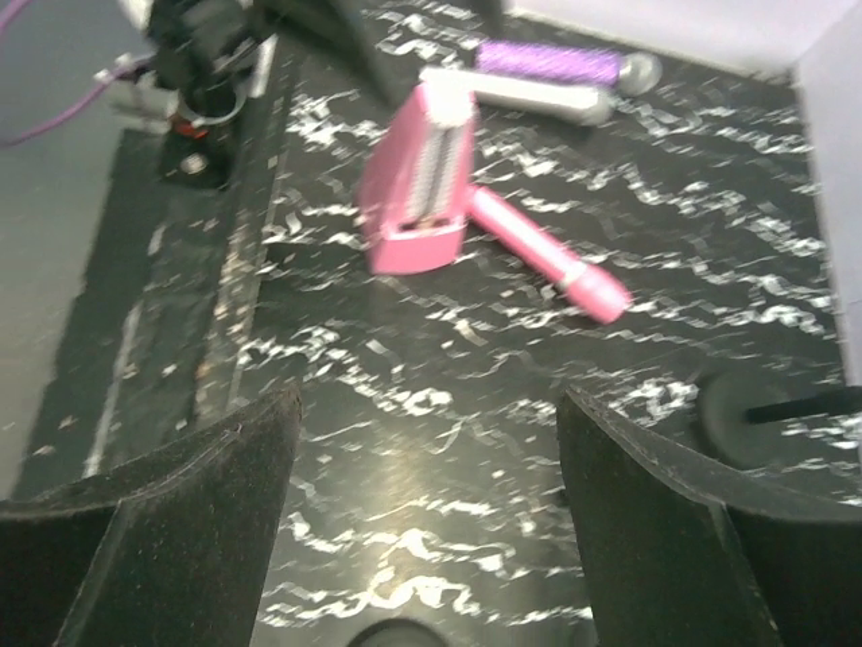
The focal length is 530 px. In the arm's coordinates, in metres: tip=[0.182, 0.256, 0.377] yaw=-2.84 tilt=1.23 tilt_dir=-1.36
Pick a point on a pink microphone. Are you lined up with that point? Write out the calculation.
Pink microphone: at (587, 286)
Spot straight below the gripper: (339, 484)
Gap right in the picture ≈ 0.242 m
Gap up in the picture ≈ 0.200 m
Picture right, in the arm's axes = (cos(yaw), sin(yaw)) = (cos(-2.84), sin(-2.84)) = (-0.955, -0.297)
Picture up, in the arm's axes = (-sin(yaw), cos(yaw)) = (0.297, -0.955)
Move = gap right · picture right + gap up · picture up = 0.242 · (-0.955, -0.297) + 0.200 · (0.297, -0.955) = (-0.172, -0.263) m
New position = tip + move = (0.182, 0.256) + (-0.172, -0.263) = (0.010, -0.007) m
Distance to move = √((-0.172)² + (-0.263)²) = 0.314 m
Lined up (within 0.02 m)? 0.314 ≥ 0.02, so no
